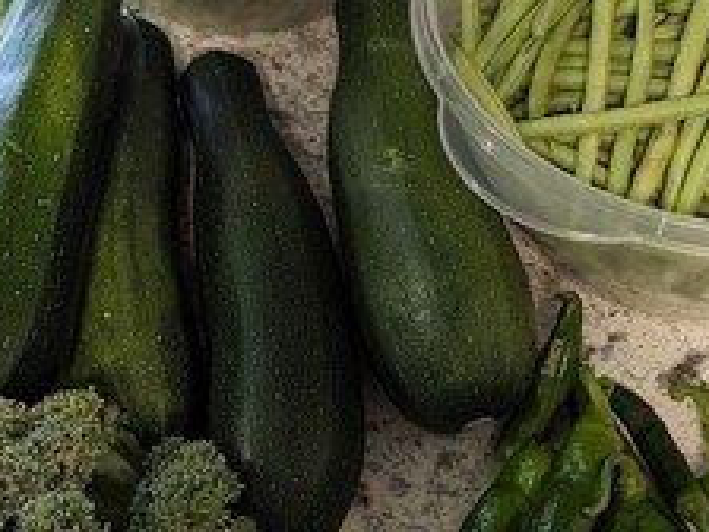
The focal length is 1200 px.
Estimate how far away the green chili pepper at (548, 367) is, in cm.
71.4
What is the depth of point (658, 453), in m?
0.717
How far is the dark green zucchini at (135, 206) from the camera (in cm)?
72.3
